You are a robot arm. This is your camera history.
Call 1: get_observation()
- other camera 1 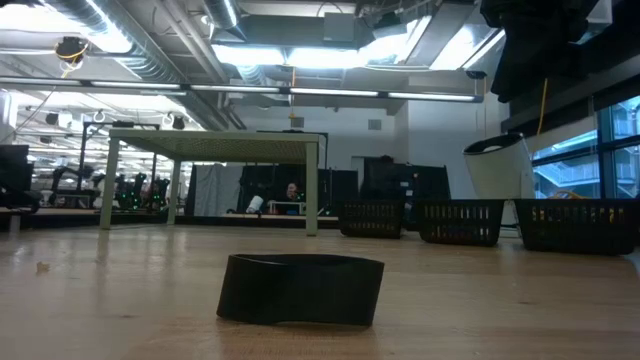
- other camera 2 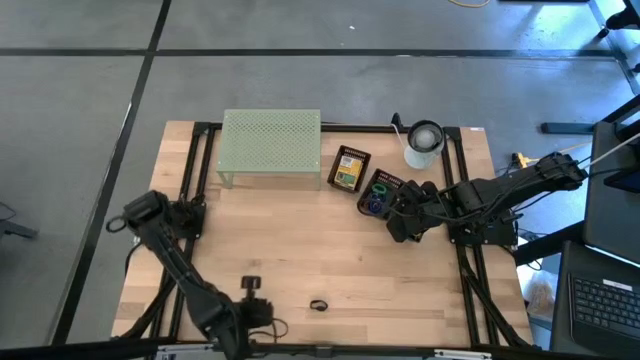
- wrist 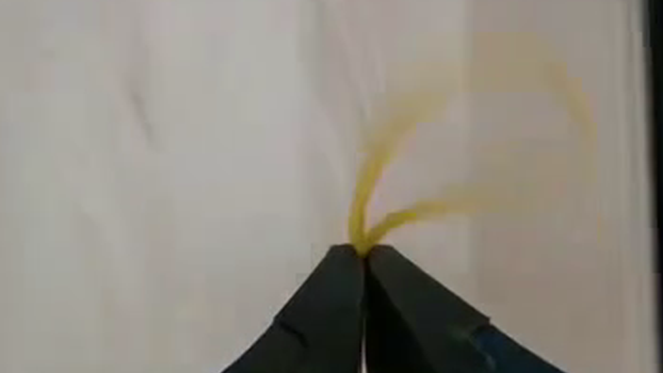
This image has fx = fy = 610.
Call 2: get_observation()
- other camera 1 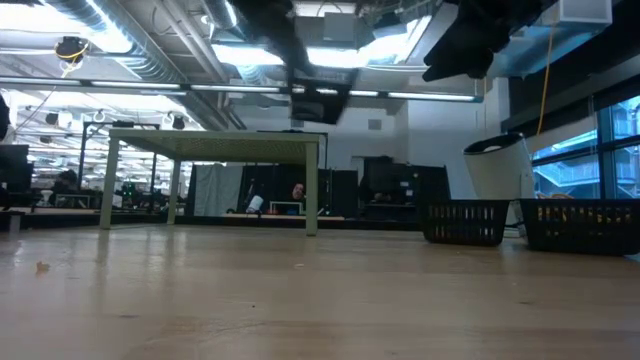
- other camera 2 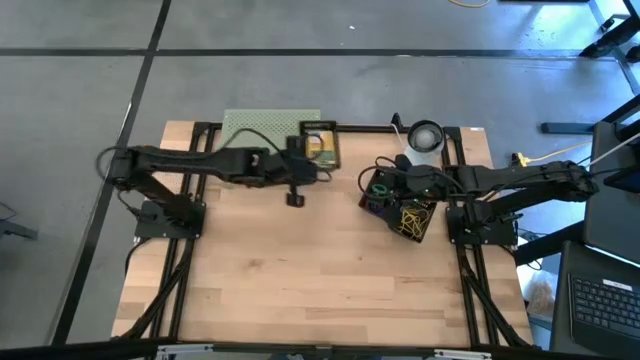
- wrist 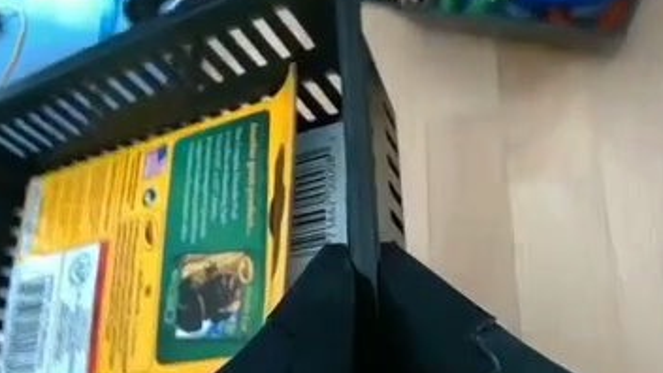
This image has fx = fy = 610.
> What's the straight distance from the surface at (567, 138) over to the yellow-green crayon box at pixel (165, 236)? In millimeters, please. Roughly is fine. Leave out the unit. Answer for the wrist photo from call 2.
238
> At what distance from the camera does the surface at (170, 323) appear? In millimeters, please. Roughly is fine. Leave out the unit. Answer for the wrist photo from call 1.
177
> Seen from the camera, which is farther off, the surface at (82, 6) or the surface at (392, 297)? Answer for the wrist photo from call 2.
surface at (82, 6)
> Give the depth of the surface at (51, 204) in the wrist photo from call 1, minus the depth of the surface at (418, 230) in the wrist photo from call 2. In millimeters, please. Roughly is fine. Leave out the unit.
-181
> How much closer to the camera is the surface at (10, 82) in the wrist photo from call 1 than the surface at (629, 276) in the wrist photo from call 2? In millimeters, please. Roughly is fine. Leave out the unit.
116
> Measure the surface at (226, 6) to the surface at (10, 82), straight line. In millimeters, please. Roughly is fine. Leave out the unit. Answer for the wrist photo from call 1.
72
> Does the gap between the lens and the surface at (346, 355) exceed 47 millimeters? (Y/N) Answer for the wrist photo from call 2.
Y
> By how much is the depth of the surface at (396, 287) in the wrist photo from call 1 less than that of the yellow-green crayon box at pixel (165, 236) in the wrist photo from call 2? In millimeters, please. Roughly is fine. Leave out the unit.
88
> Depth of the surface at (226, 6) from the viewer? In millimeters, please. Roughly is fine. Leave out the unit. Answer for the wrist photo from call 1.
180
